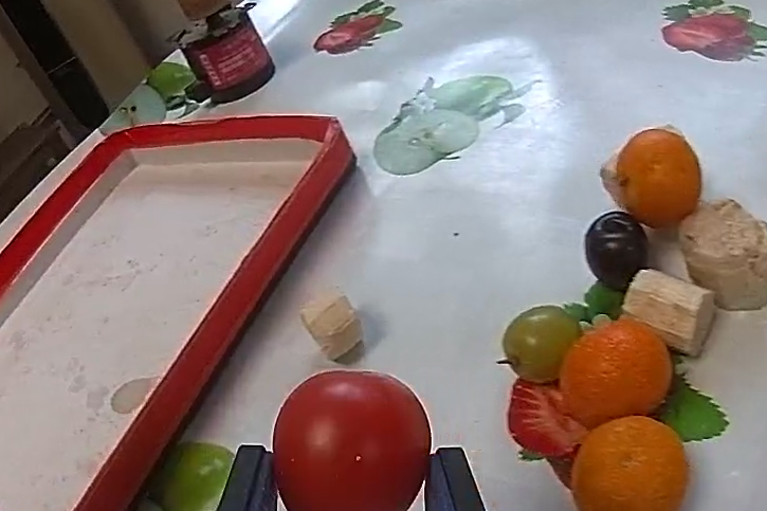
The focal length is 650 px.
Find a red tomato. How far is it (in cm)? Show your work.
Position in the image: (349, 436)
Edge pixels: (274, 458), (427, 458)
Apparent span = 427 - 274 = 153 px
Actual span ≈ 2.8 cm
Distance = focal length * actual span / apparent span = 650 * 2.8 / 153 = 11.9 cm
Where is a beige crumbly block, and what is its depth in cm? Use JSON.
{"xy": [726, 244], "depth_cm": 19.3}
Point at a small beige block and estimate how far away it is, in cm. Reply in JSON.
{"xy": [678, 311], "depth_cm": 19.1}
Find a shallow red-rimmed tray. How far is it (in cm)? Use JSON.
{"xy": [138, 273], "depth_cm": 35.2}
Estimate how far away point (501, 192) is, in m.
0.29
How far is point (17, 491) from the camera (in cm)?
27.2
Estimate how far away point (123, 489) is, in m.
0.23
